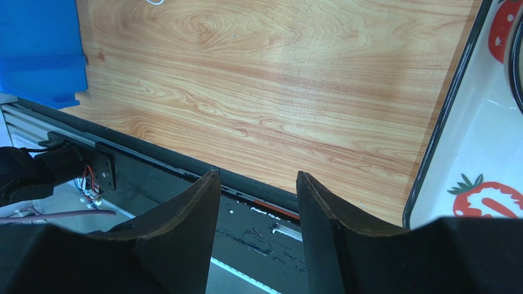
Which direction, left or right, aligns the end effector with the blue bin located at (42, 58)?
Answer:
left
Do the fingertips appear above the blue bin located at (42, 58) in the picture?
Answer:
no
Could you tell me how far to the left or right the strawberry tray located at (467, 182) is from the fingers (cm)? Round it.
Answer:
17 cm right
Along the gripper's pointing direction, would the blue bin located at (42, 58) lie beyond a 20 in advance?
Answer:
no
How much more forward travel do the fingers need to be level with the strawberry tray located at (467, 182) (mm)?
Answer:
30 mm
